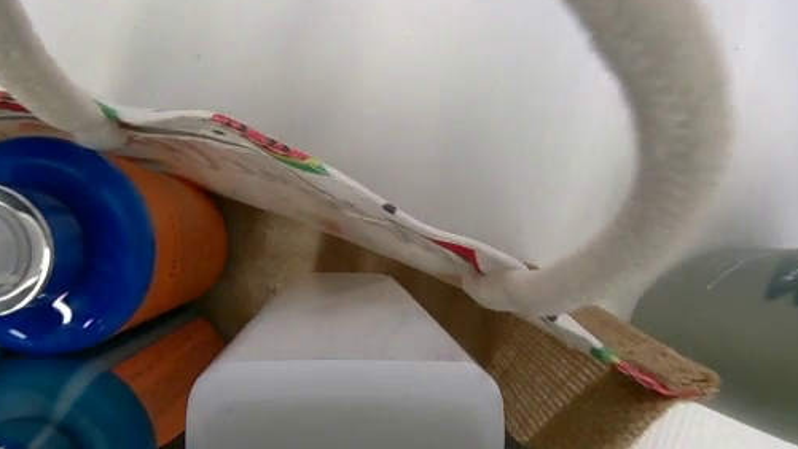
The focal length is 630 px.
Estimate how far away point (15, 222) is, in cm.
12.7
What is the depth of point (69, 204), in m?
0.152
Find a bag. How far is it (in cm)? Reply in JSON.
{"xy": [583, 381], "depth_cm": 17.4}
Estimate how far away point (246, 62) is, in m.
0.279
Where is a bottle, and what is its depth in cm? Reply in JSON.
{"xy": [56, 244], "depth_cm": 13.8}
